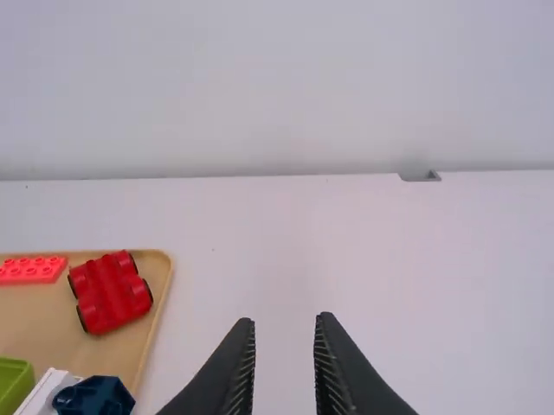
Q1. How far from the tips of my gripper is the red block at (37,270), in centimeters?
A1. approx 37.9 cm

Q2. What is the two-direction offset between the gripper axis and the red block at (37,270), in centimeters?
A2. left: 26.8 cm and down: 14.4 cm

